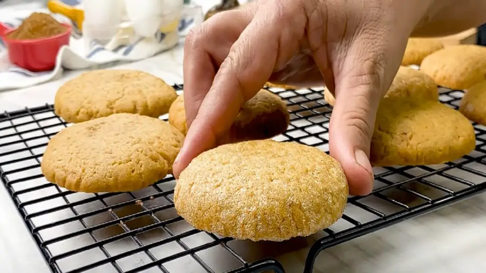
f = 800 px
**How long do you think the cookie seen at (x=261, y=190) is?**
7.4cm.

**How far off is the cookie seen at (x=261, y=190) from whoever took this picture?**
33.3cm.

